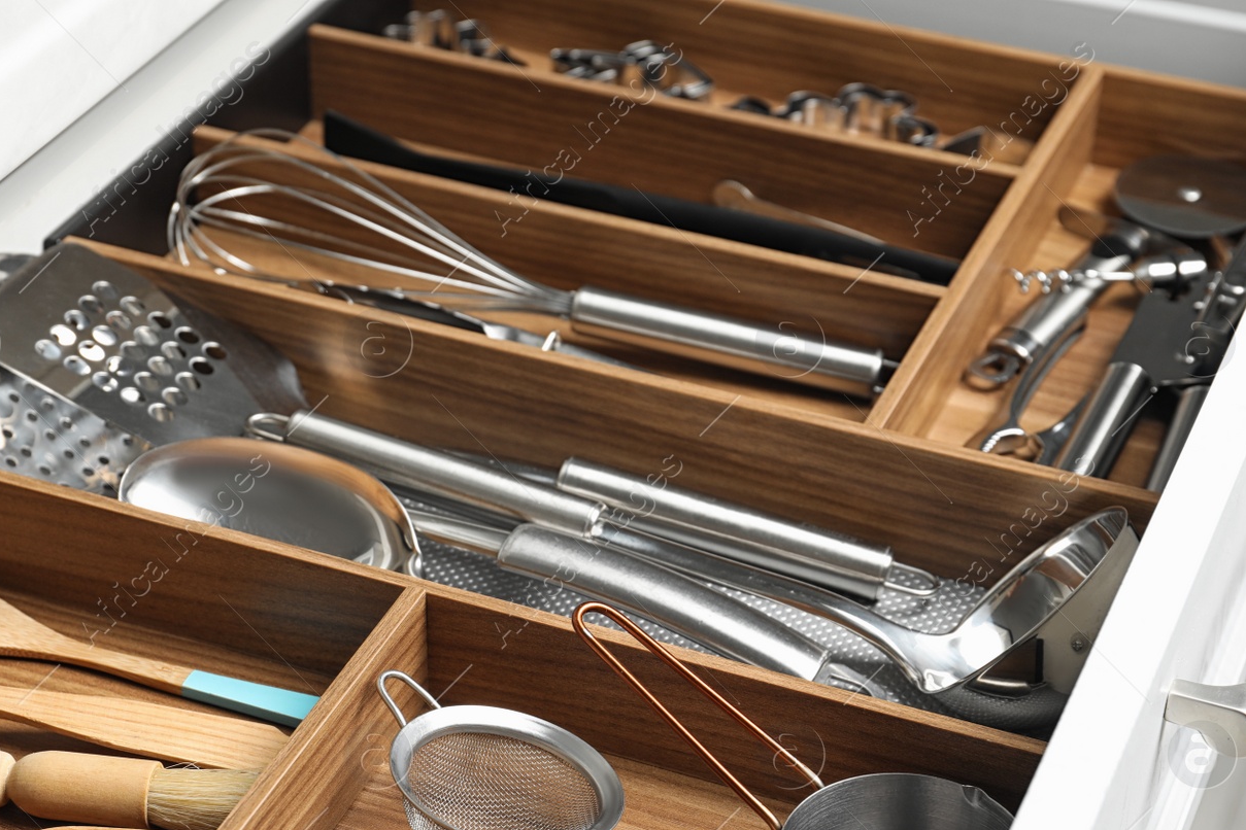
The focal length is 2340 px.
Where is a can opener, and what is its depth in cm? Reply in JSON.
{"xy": [1169, 356], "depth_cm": 91.2}
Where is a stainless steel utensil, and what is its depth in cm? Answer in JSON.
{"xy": [460, 258], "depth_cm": 98.2}
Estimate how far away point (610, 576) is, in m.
0.796
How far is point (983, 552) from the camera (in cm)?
83.9
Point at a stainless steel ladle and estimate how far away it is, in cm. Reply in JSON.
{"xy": [992, 636], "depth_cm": 79.1}
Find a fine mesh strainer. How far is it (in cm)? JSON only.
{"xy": [547, 815], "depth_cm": 72.7}
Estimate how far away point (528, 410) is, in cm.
86.8
